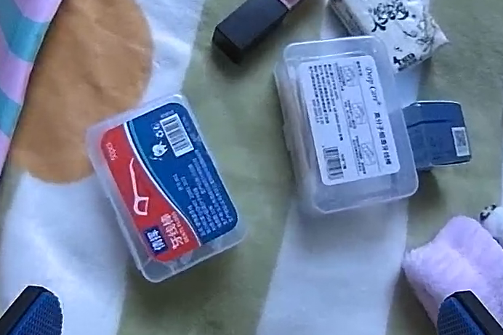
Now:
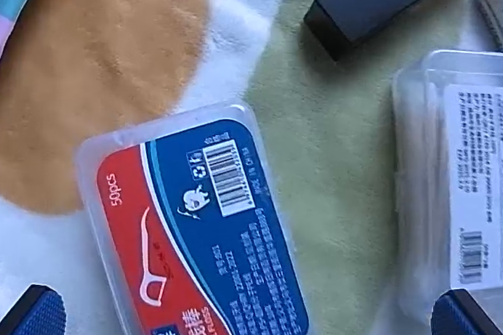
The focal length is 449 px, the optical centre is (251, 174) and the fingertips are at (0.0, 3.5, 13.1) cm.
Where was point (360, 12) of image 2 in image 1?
[245, 30]
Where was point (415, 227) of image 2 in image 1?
[300, 156]
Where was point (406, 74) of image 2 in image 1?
[280, 63]
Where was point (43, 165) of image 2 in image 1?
[59, 153]
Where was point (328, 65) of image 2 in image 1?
[231, 67]
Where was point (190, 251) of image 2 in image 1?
[160, 179]
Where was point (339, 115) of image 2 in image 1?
[241, 96]
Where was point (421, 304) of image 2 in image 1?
[313, 204]
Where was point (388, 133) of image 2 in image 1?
[275, 102]
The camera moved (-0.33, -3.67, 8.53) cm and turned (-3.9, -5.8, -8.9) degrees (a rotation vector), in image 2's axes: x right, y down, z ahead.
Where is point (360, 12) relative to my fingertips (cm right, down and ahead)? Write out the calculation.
Match in image 1: (245, 30)
Lens distortion: too large to triangulate
Depth: about 13.9 cm
Right of the camera: about 3.6 cm
Down from the camera: about -5.4 cm
Offset = (right, down, depth) - fingertips = (3.6, -5.4, 13.9) - (0.0, 3.5, 13.1) = (3.6, -8.9, 0.8) cm
Would the fingertips close on that exact spot? no
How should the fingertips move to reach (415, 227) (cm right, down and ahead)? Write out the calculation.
Match in image 1: (300, 156)
Lens distortion: small
Without the rotation = (300, 156) rotated by (3.9, 5.8, 8.9) degrees = (351, 136)
Shift in y = 136 - 227 = -91 px
Pixels from centre = 136 - 174 = -38 px
Depth = (focal length * move down - pixels from centre * move ahead) / shift = (449 * (-3.67) - (-38) * 8.53) / (-91) = (-1647.83 - (-324.14)) / (-91) = -1323.69 / (-91) = 14.5 cm
Right of the camera: about 5.6 cm
Down from the camera: about 1.8 cm
Offset = (right, down, depth) - fingertips = (5.6, 1.8, 14.5) - (0.0, 3.5, 13.1) = (5.6, -1.7, 1.4) cm
Would the fingertips close on that exact spot? no
